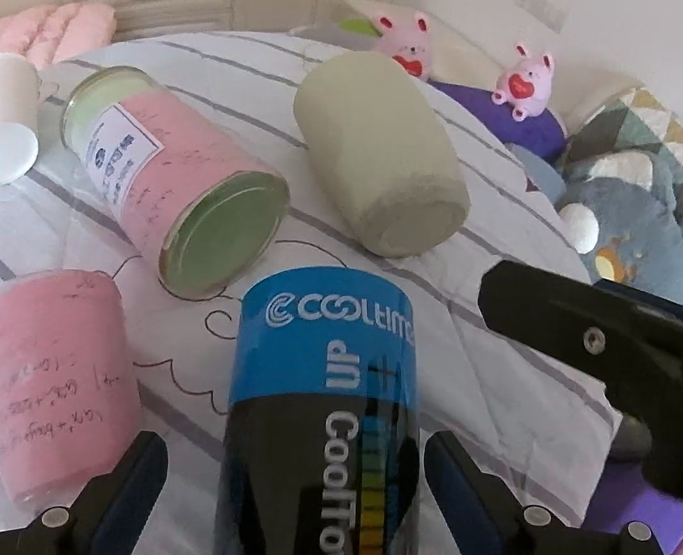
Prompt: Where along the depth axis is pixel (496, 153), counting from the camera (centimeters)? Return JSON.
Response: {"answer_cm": 31.6}

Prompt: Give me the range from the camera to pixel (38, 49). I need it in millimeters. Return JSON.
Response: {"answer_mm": 681}

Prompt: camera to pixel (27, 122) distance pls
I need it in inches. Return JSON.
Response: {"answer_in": 6.8}

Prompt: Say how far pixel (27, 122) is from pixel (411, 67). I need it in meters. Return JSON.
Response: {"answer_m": 0.554}

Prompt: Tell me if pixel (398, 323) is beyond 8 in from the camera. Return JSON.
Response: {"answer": false}

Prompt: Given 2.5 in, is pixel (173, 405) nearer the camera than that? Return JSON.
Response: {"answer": false}

